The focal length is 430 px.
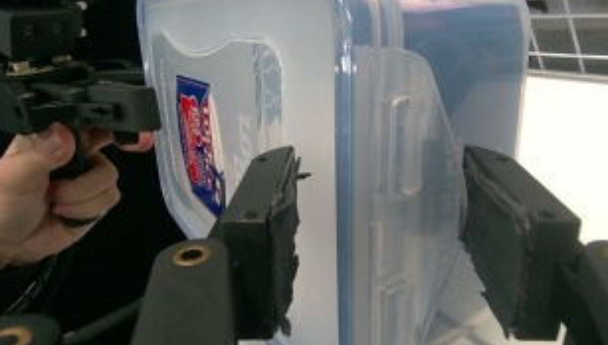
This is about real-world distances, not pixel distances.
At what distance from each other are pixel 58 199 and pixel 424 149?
288 mm

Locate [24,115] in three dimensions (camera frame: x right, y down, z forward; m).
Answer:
(-0.150, -0.031, 0.244)

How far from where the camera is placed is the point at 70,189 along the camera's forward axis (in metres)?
0.30

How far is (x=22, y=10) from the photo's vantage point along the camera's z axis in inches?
10.61

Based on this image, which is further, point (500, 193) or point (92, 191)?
point (92, 191)

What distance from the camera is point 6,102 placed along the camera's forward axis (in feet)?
0.84

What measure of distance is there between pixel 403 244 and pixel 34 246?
1.065 feet

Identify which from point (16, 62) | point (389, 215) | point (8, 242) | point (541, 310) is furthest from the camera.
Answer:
point (8, 242)

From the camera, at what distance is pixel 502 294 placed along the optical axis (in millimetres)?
80

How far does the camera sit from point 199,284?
0.06 meters

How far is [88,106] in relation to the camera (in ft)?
0.79

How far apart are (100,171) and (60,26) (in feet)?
0.33

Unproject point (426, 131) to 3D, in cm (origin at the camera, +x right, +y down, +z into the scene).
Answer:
(2.8, -0.9, 9.5)

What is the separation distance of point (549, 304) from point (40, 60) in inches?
12.69

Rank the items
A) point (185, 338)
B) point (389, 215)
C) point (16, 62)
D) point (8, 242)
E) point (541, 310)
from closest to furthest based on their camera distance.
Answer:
point (185, 338) → point (541, 310) → point (389, 215) → point (16, 62) → point (8, 242)

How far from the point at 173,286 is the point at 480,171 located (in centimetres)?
6.5

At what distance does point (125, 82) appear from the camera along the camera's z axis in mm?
292

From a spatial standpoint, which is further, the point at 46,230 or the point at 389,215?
the point at 46,230

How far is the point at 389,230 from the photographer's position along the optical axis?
0.10m

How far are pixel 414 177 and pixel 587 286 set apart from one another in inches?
1.62

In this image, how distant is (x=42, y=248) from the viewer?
1.111 ft

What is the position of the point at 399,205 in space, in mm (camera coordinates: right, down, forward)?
(22, 7, 96)
